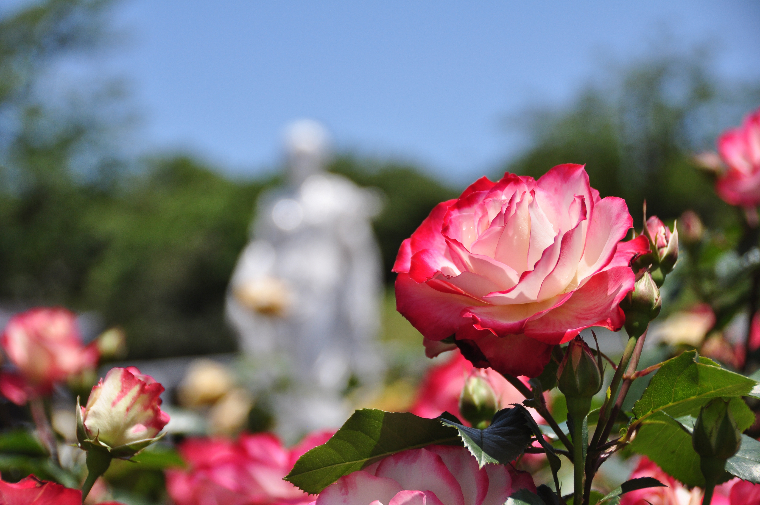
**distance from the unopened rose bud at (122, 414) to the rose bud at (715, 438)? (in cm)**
23.9 cm

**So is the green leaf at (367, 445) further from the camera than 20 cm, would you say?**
Yep

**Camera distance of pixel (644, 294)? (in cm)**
34.9 cm

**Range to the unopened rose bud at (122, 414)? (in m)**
0.383 m

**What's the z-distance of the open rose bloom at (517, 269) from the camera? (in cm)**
34.9 cm

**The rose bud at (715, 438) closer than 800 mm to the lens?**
Yep

